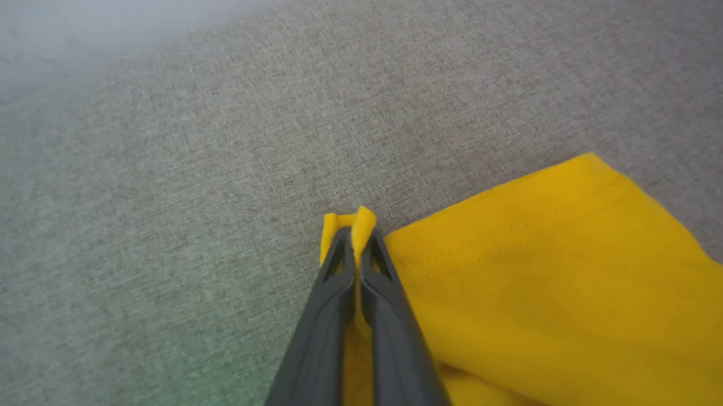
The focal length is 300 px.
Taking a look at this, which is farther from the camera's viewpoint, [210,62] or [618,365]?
[210,62]

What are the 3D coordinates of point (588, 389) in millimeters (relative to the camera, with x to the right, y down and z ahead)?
(69, 57, 89)

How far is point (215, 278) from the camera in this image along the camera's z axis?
10.6 cm

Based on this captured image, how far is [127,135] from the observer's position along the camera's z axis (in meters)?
0.127

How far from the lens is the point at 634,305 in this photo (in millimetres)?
99

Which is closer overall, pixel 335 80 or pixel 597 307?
pixel 597 307

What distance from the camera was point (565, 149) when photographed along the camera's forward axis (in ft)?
0.385

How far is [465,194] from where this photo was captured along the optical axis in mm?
113

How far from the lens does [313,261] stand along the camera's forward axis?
0.106m

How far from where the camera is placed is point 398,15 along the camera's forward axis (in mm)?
146

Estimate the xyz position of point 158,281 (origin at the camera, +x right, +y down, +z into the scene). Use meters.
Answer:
(-0.071, 0.027, 0.106)

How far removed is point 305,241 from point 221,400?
2.15 inches

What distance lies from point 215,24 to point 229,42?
16 millimetres

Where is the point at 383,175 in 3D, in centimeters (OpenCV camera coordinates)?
(0.8, -1.0, 11.7)

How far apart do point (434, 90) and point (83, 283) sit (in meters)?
0.153

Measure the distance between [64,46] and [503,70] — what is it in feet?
1.071

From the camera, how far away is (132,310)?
4.06 inches

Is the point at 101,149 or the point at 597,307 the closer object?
the point at 597,307

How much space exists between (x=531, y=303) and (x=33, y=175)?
0.201 metres

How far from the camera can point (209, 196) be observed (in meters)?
0.116

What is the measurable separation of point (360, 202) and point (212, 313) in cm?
6.3
